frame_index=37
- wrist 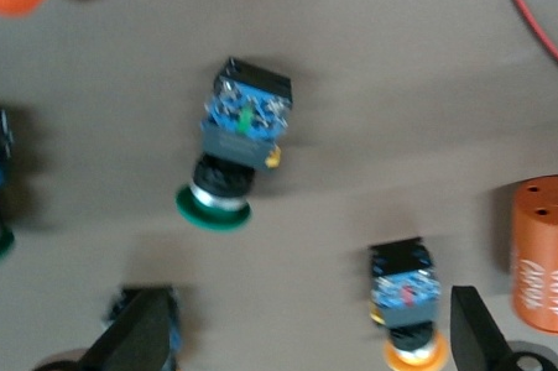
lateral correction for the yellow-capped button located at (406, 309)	Right.
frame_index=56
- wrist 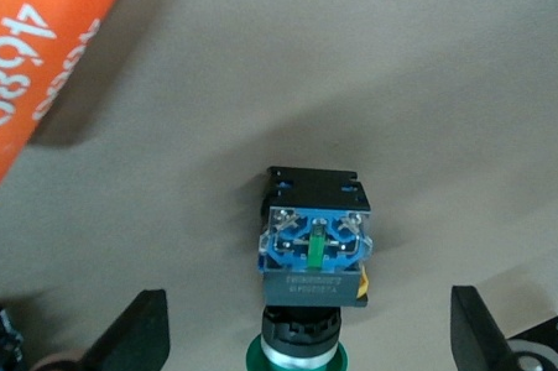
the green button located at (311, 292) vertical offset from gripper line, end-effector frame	0.4 centimetres up.
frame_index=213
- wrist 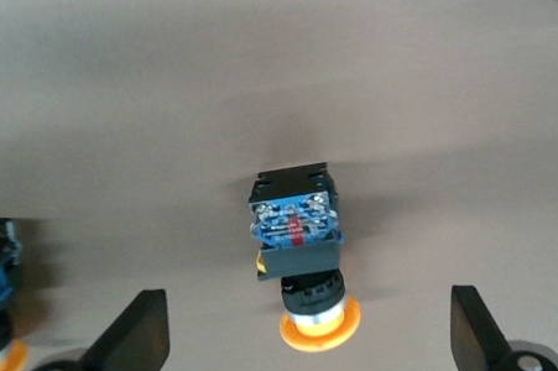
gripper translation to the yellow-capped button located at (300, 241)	0.8 centimetres to the left / 0.6 centimetres up / 4.0 centimetres forward.
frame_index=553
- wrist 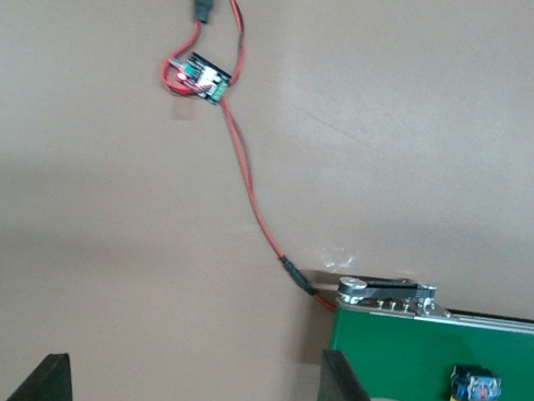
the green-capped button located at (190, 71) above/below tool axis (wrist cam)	17.3 centimetres up.
